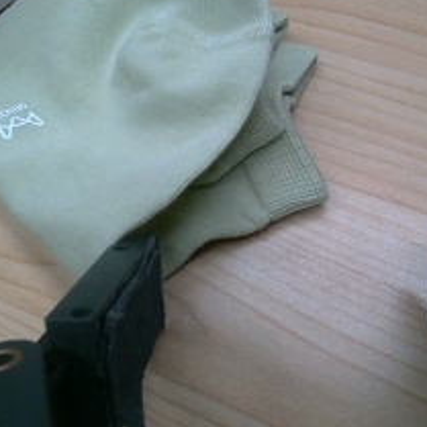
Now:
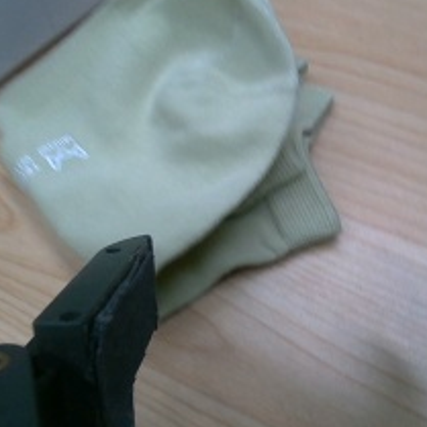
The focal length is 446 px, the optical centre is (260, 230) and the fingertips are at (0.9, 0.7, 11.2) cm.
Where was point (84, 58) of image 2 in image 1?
[38, 16]
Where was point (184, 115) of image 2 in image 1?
[148, 72]
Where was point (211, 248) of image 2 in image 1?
[181, 219]
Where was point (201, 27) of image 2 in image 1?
out of view
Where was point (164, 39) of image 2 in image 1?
out of view
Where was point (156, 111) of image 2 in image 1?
[118, 70]
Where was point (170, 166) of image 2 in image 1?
[133, 129]
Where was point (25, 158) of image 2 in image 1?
out of view
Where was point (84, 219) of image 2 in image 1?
[37, 192]
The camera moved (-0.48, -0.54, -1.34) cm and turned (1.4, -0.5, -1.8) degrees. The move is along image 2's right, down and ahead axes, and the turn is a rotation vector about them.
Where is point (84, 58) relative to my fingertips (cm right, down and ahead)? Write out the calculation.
Match in image 1: (38, 16)
Lens distortion: small
With the camera's turn undone = (38, 16) rotated by (-1.4, 0.5, 1.8) degrees = (52, 23)
Shift in y = 23 - 58 = -35 px
Pixels from centre = 23 - 230 = -207 px
Depth = (focal length * move down - pixels from centre * move ahead) / shift = (446 * (-0.54) - (-207) * (-1.34)) / (-35) = (-240.84 - 277.38) / (-35) = -518.22 / (-35) = 14.8 cm
Right of the camera = (x - centre x) * depth / focal length = (84 - 260) * 14.8 / 446 = -5.8 cm
Down from the camera = (y - centre y) * depth / focal length = (58 - 230) * 14.8 / 446 = -5.7 cm
Offset = (right, down, depth) - fingertips = (-5.8, -5.7, 14.8) - (0.9, 0.7, 11.2) = (-6.7, -6.4, 3.6) cm
Is that point where the fingertips would close? no
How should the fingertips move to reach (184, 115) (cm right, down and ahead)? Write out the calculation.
Match in image 1: (148, 72)
Lens distortion: small
With the camera's turn undone = (148, 72) rotated by (-1.4, 0.5, 1.8) degrees = (158, 81)
Shift in y = 81 - 115 = -34 px
Pixels from centre = 81 - 230 = -149 px
Depth = (focal length * move down - pixels from centre * move ahead) / shift = (446 * (-0.54) - (-149) * (-1.34)) / (-34) = (-240.84 - 199.66) / (-34) = -440.5 / (-34) = 13.0 cm
Right of the camera = (x - centre x) * depth / focal length = (184 - 260) * 13.0 / 446 = -2.2 cm
Down from the camera = (y - centre y) * depth / focal length = (115 - 230) * 13.0 / 446 = -3.4 cm
Offset = (right, down, depth) - fingertips = (-2.2, -3.4, 13.0) - (0.9, 0.7, 11.2) = (-3.1, -4.1, 1.8) cm
Is that point where the fingertips would close? no
